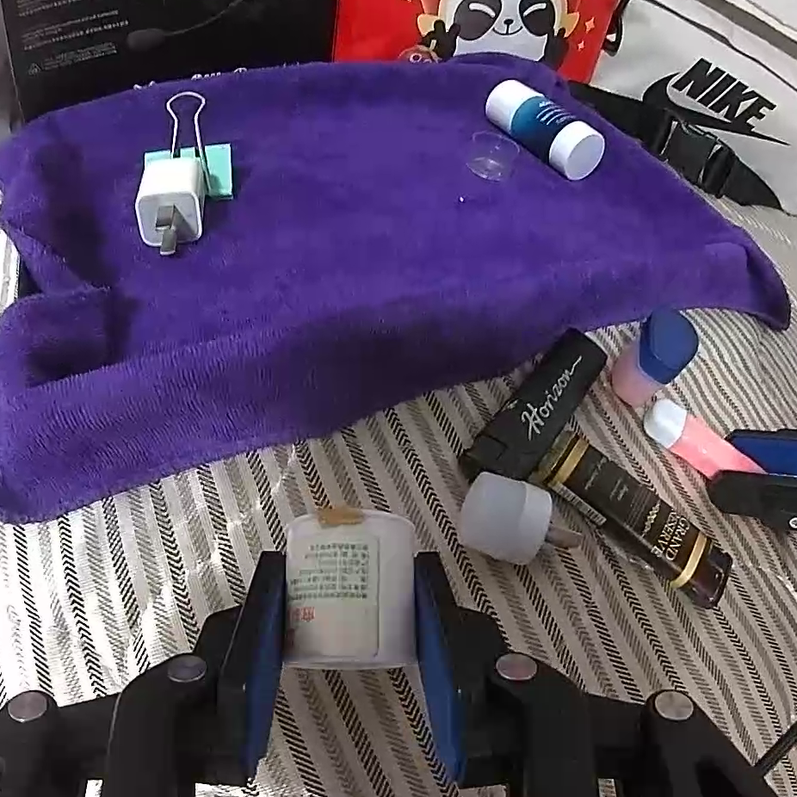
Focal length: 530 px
Q1. Would the left-right distance between the blue-and-white bottle located at <544, 126> and the green binder clip start shrinking if the blue-and-white bottle located at <544, 126> rolled toward the left of the picture? Answer in JSON.
A1. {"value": "yes"}

Q2. Which direction would be a mistaken instruction for sliding from the blue-and-white bottle located at <544, 126> over to the white charger plug in this image, right or left? Answer in JSON.
A2. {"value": "right"}

Q3. Which side of the frame should the arm head for if it wants to avoid the green binder clip: left or right? Answer in JSON.
A3. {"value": "right"}

Q4. After mirroring the image left-to-right, is the white charger plug on the left or right side? Answer in JSON.
A4. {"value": "right"}

